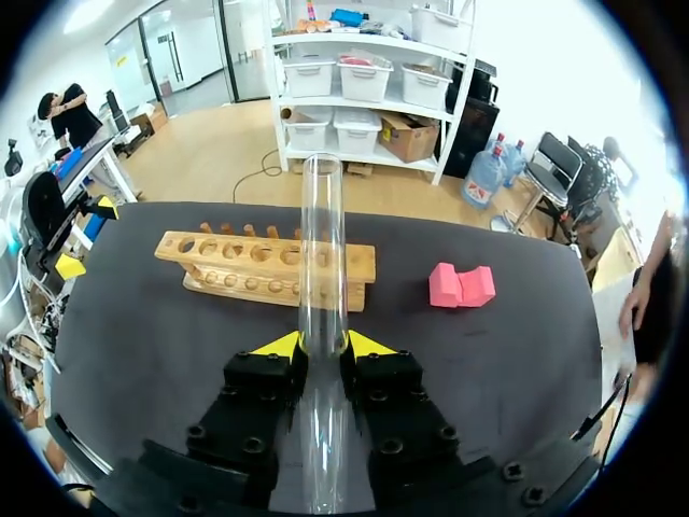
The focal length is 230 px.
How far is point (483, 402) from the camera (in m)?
0.18
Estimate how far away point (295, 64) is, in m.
0.94
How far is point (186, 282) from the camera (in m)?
0.26
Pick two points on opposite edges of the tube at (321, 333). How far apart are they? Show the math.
Real size ≈ 2.1 cm
Endpoints: (299, 333), (347, 333)
Apparent size = 347 - 299 = 48 px
